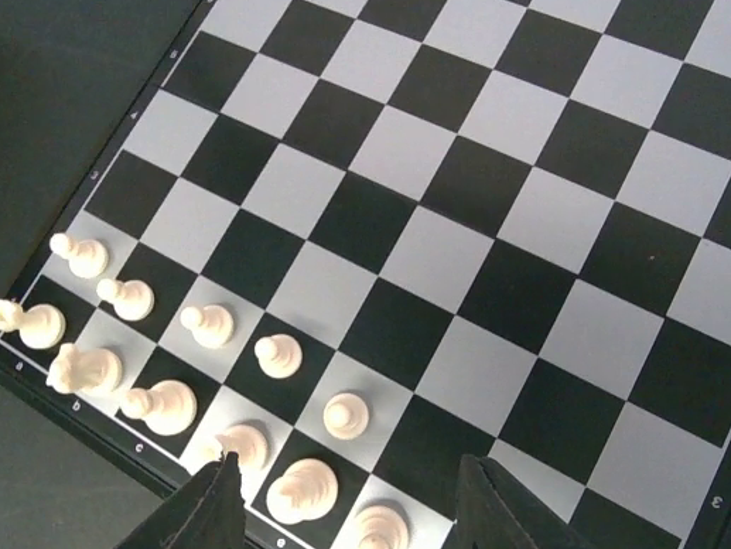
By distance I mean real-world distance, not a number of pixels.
> Tell me the distance between pixel (608, 326) and pixel (65, 500).
21.7cm
> Tell me the distance between pixel (226, 536) and pixel (443, 82).
19.3cm
> Tell me the distance between pixel (349, 279) and pixel (717, 515).
14.1cm
> What depth would a depth sensor at the camera report for pixel (371, 132)?
Its depth is about 22.4cm.
> What's the depth to pixel (65, 500)?
About 21.1cm.
> Report the depth value at pixel (226, 536).
It's about 8.2cm away.
> Are the camera and pixel (717, 515) separated by more than 7.1cm? (Y/N)
Y
> From this vantage point, how far off is pixel (608, 326)?
Roughly 19.4cm.
